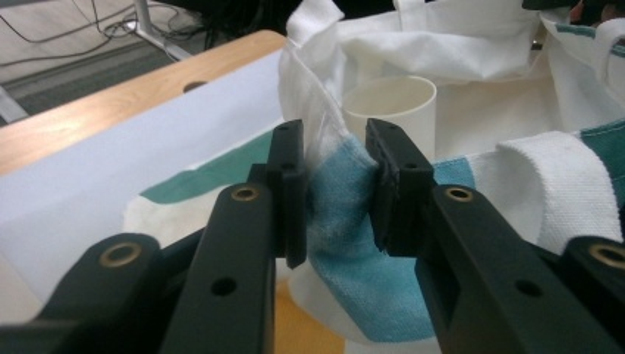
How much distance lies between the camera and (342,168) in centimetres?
10.0

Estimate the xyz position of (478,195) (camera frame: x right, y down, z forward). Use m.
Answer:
(0.041, 0.004, 0.079)

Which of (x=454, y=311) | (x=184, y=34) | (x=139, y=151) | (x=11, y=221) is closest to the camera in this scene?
(x=454, y=311)

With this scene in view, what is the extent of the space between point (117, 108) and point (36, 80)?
4.464ft

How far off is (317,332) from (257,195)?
0.641ft

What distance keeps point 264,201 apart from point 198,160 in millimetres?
307

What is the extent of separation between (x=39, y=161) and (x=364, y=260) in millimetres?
371

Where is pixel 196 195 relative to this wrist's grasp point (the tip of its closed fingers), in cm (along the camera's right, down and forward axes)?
(-11.6, 2.2, 19.9)

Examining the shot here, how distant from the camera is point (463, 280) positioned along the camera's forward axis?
2.42 inches

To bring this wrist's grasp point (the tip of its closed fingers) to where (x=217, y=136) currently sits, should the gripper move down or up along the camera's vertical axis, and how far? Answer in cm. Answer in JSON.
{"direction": "up", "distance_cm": 4.5}

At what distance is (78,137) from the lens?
38.0cm

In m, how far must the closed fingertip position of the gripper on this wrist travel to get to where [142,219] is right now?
0.241

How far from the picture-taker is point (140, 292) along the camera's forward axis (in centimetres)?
5.5

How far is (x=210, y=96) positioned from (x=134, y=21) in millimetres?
1753

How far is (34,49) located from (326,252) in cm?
201.8

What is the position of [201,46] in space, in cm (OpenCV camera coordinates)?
(-63.3, -74.4, 181.2)

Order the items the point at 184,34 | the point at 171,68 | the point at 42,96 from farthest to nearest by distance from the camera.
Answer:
the point at 184,34
the point at 42,96
the point at 171,68

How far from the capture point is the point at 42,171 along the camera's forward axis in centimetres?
31.8

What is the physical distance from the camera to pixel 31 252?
26.3 cm

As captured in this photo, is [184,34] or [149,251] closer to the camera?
[149,251]

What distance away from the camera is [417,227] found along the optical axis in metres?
0.088

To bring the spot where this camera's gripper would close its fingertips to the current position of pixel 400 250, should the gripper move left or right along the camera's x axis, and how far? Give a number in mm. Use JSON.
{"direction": "right", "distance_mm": 20}

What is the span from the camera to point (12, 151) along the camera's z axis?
35.2cm

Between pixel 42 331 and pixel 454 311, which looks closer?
pixel 42 331

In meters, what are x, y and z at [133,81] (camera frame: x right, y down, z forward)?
(-0.266, -0.141, 0.471)

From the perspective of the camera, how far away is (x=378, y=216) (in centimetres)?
9.8

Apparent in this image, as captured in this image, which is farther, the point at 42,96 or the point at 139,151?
the point at 42,96
